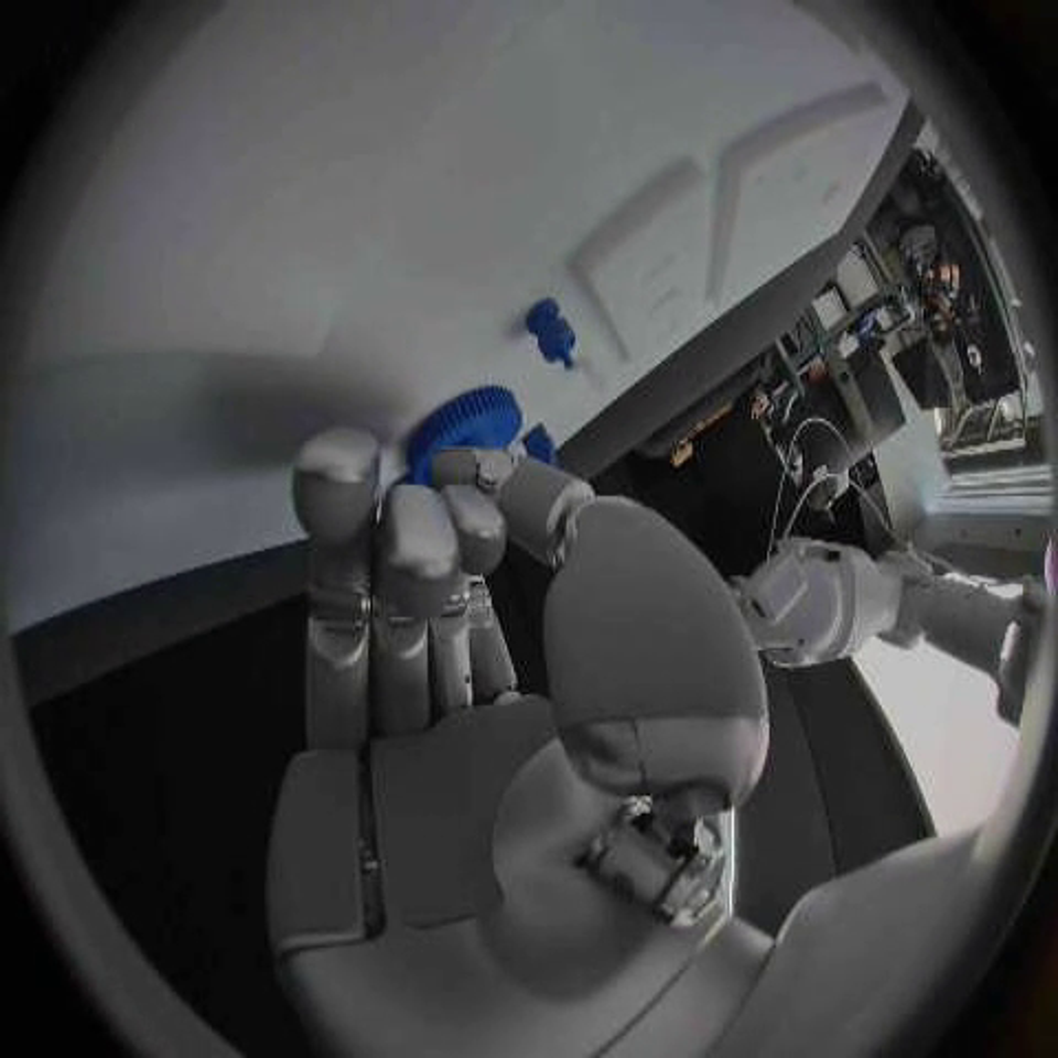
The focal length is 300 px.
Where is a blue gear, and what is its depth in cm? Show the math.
Pixel: (490, 417)
Edge pixels: (409, 454), (517, 405)
Apparent size = √((517 - 409)² + (454 - 405)²) = 119 px
Actual size ≈ 5.3 cm
Distance from the camera = focal length · actual size / apparent size = 300 · 5.3 / 119 = 13.4 cm
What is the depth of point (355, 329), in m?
0.065
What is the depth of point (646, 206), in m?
0.069
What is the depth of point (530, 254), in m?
0.075
